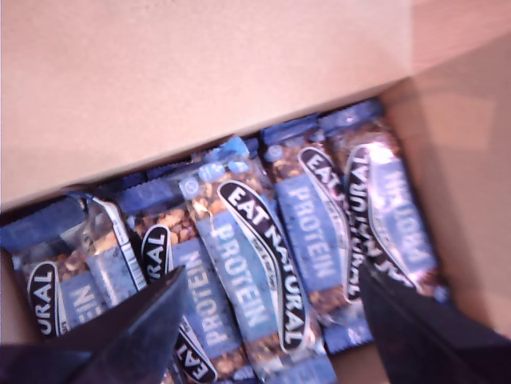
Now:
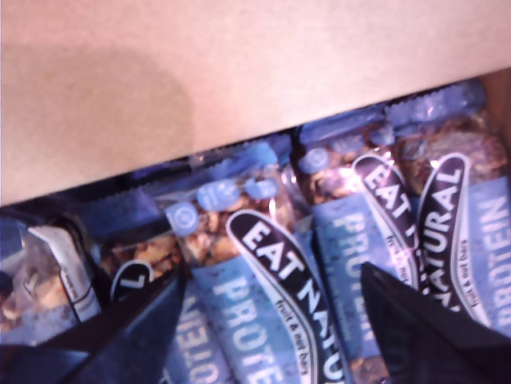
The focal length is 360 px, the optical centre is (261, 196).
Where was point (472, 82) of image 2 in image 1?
[372, 100]
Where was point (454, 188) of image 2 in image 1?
[365, 167]
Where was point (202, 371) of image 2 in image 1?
[204, 304]
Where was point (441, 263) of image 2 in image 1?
[363, 219]
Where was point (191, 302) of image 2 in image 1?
[196, 254]
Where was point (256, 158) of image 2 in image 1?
[234, 148]
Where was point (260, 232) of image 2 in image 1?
[239, 194]
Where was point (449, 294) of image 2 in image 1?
[373, 242]
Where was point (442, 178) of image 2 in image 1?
[356, 160]
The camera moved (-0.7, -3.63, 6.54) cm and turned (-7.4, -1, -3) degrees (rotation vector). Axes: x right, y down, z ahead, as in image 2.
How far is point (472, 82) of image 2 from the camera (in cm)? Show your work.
Same point in image 1: (372, 100)
Lens distortion: small
With the camera's turn undone = (372, 100) rotated by (7.4, 1, 3) degrees = (390, 54)
Parallax in x = 390 − 472 = -82 px
Pixels from centre = 390 − 261 = 129 px
Depth = (focal length × move right − pixels from centre × move ahead) / parallax = (360 × (-0.7) − 129 × 6.54) / (-82) = (-252 − 843.66) / (-82) = -1095.66 / (-82) = 13.4 cm
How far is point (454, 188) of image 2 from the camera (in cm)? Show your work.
Same point in image 1: (365, 167)
Lens distortion: small
With the camera's turn undone = (365, 167) rotated by (7.4, 1, 3) degrees = (376, 125)
Parallax in x = 376 − 454 = -78 px
Pixels from centre = 376 − 261 = 115 px
Depth = (focal length × move right − pixels from centre × move ahead) / parallax = (360 × (-0.7) − 115 × 6.54) / (-78) = (-252 − 752.1) / (-78) = -1004.1 / (-78) = 12.9 cm
